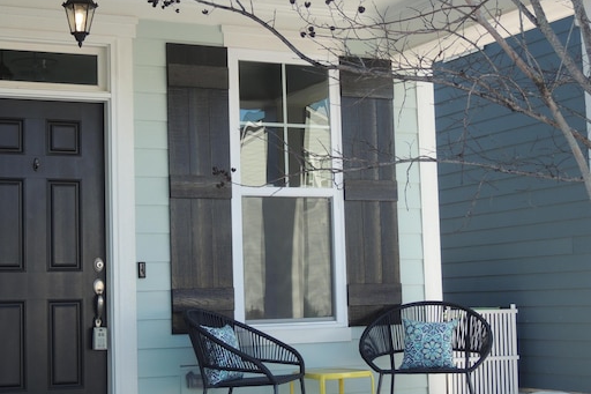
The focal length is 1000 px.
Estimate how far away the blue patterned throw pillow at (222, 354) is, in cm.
534.4
